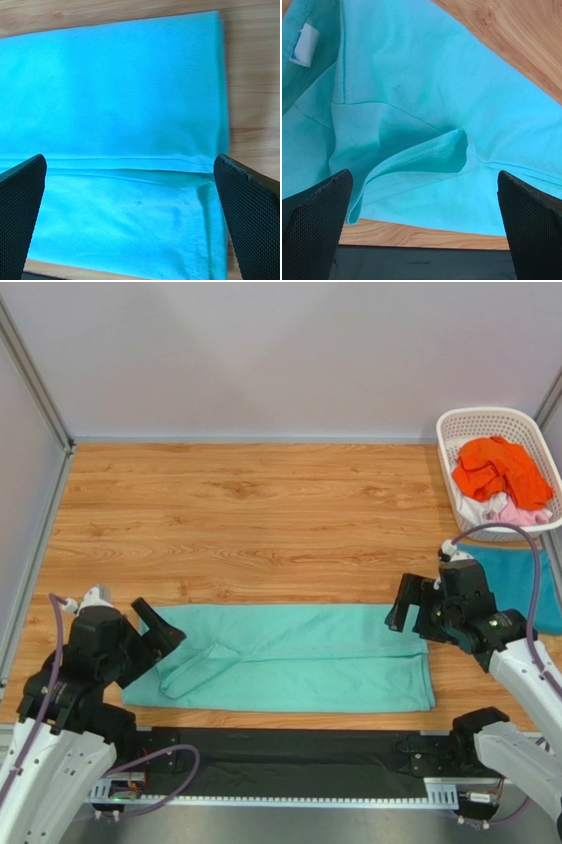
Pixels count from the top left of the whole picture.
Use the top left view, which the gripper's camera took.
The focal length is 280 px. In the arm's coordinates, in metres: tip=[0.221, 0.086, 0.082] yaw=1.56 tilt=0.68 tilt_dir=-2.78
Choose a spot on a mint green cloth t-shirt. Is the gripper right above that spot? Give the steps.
Mint green cloth t-shirt: pixel (53, 90)
Going straight down, the gripper lands at: (159, 121)
Offset right in the image ~ -0.091 m
Offset up in the image ~ 0.021 m
Image right, in the arm's axes = (cos(yaw), sin(yaw)) = (cos(1.56), sin(1.56)) = (0.011, 1.000)
Image up, in the arm's axes = (-sin(yaw), cos(yaw)) = (-1.000, 0.011)
Move = offset right * image right + offset up * image up = -0.091 * (0.011, 1.000) + 0.021 * (-1.000, 0.011) = (-0.022, -0.091) m
Goal = tip + move = (0.221, 0.086) + (-0.022, -0.091) = (0.199, -0.005) m
Length of the move = sqrt((-0.022)**2 + (-0.091)**2) = 0.094 m
Lined up (within 0.02 m)? 0.094 >= 0.02, so no
